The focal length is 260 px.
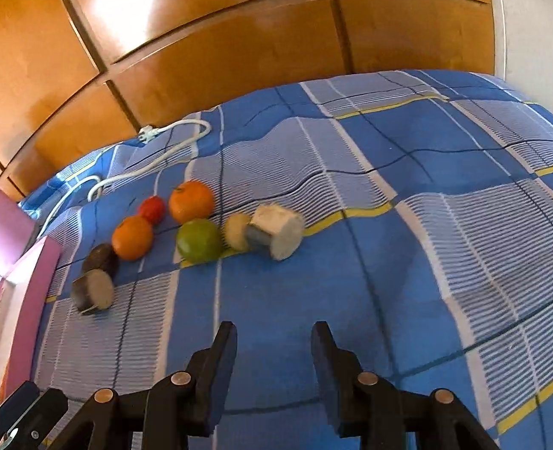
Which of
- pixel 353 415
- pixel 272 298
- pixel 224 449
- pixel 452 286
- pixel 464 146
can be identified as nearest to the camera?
pixel 353 415

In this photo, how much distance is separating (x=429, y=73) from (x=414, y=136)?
24.5 cm

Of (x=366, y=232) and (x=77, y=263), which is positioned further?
(x=77, y=263)

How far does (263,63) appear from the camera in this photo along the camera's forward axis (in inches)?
14.84

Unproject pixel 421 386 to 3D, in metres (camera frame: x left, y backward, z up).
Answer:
(-0.066, -0.088, -0.070)

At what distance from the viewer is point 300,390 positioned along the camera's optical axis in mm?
106

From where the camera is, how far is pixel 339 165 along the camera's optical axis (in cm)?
21.7

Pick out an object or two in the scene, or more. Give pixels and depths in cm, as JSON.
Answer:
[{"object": "green fruit", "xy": [199, 241], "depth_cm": 17.0}, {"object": "pale cut chunk", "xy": [279, 233], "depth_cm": 15.1}]

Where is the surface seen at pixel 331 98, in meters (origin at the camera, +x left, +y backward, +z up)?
(-0.072, -0.318, 0.171)

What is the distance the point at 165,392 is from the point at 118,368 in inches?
4.56

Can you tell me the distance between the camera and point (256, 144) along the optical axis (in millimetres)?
273

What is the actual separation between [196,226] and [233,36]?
1.130ft

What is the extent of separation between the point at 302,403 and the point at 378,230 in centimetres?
11.1

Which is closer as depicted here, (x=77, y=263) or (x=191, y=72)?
(x=77, y=263)

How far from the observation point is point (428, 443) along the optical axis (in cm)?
4.6

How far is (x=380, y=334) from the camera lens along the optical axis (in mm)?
112

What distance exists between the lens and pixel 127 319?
16.6 centimetres

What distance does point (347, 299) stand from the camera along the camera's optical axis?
0.133 metres
